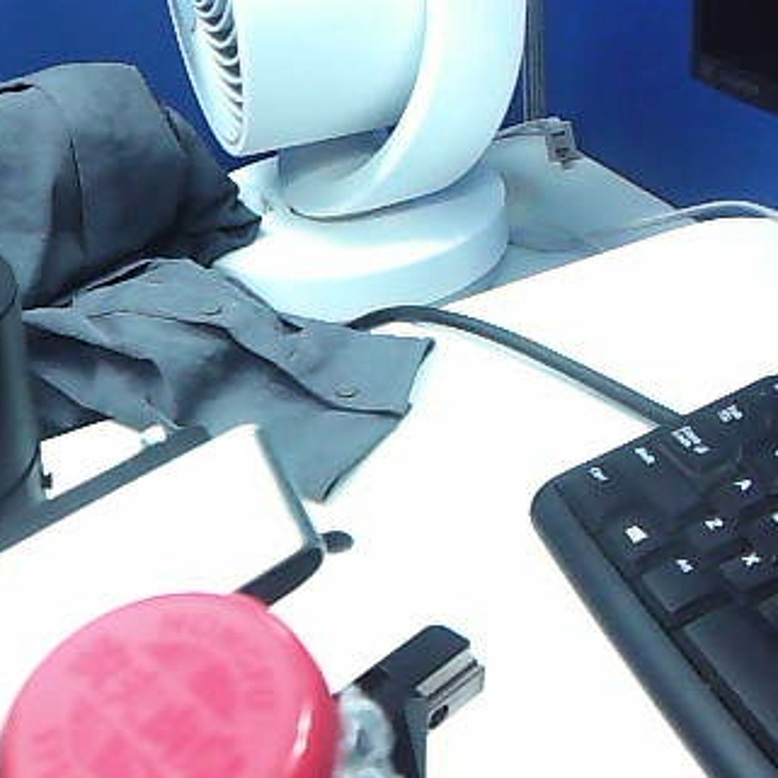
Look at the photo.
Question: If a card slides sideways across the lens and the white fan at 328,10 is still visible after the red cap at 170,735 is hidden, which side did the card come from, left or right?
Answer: left

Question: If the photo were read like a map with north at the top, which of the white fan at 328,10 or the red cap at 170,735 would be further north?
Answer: the white fan

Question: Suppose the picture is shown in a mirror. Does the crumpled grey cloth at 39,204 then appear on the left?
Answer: no

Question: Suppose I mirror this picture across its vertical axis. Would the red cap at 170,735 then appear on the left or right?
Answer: right

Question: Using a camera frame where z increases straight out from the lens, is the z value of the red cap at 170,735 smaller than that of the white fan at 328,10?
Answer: yes

